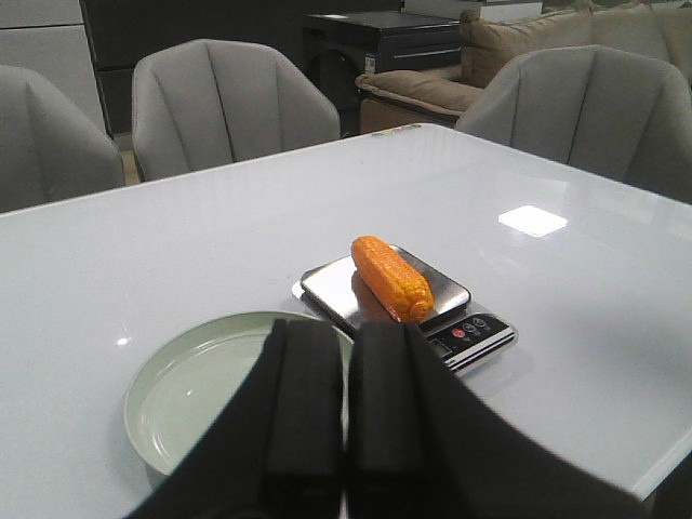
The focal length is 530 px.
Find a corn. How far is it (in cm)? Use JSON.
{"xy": [391, 278], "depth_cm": 49.5}
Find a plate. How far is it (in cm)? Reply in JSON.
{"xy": [195, 378], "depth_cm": 46.6}
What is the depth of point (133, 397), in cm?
42.6
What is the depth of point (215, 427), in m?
0.079
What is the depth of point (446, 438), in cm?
7.4
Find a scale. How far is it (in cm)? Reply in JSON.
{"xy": [330, 288], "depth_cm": 54.5}
